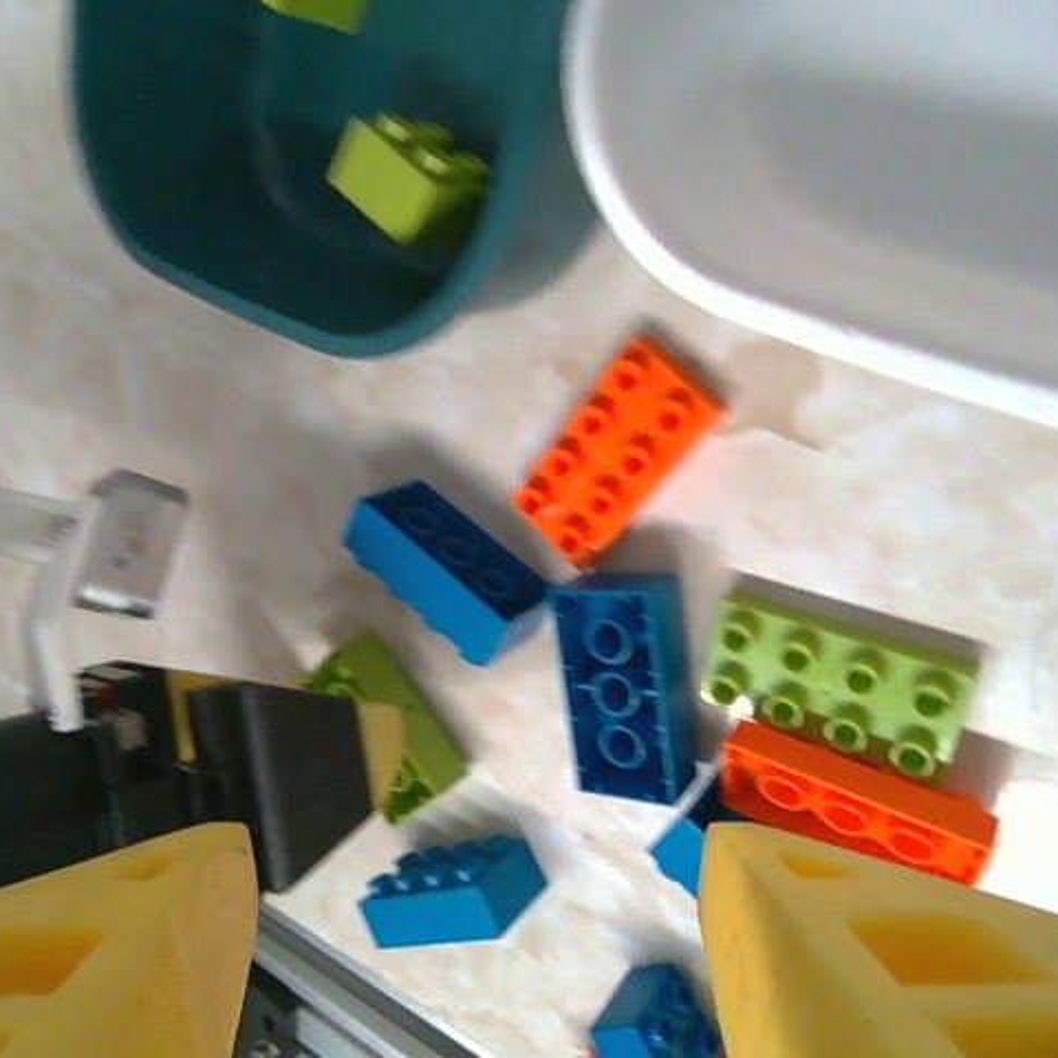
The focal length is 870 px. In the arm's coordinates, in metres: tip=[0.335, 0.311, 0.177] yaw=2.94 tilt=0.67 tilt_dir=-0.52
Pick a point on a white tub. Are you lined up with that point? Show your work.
White tub: pixel (913, 199)
Spot straight below the gripper: (856, 545)
Offset right in the image ≈ 0.006 m
Offset up in the image ≈ 0.082 m
Image right, in the arm's axes = (cos(yaw), sin(yaw)) = (cos(2.94), sin(2.94)) = (-0.980, 0.200)
Image up, in the arm's axes = (-sin(yaw), cos(yaw)) = (-0.200, -0.980)
Move = offset right * image right + offset up * image up = 0.006 * (-0.980, 0.200) + 0.082 * (-0.200, -0.980) = (-0.022, -0.079) m
Goal = tip + move = (0.335, 0.311) + (-0.022, -0.079) = (0.313, 0.232) m
Distance to move = sqrt((-0.022)^2 + (-0.079)^2) = 0.082 m
Lined up (within 0.02 m)? 0.082 >= 0.02, so no
